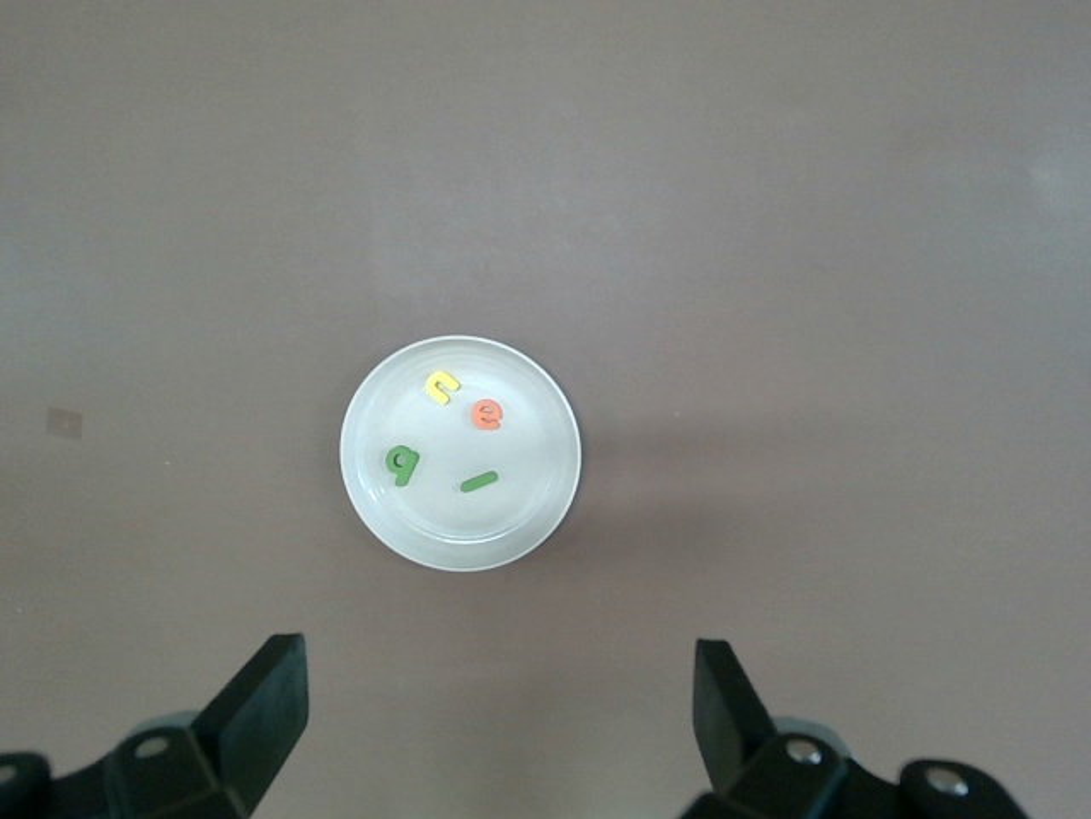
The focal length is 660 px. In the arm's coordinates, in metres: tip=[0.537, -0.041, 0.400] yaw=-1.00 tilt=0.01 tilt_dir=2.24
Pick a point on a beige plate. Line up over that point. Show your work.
Beige plate: pixel (542, 461)
Where the gripper would land: (537, 428)
Gap right in the image ~ 0.004 m
Gap up in the image ~ -0.029 m
Image right, in the arm's axes = (cos(yaw), sin(yaw)) = (cos(-1.00), sin(-1.00)) = (0.540, -0.841)
Image up, in the arm's axes = (-sin(yaw), cos(yaw)) = (0.841, 0.540)
Move = gap right * image right + gap up * image up = 0.004 * (0.540, -0.841) + (-0.029) * (0.841, 0.540) = (-0.022, -0.019) m
Target = tip + move = (0.537, -0.041) + (-0.022, -0.019) = (0.515, -0.060) m
Length of the move = sqrt((-0.022)**2 + (-0.019)**2) = 0.029 m
Lined up to begin with (within 0.02 m)? 0.029 >= 0.02, so no
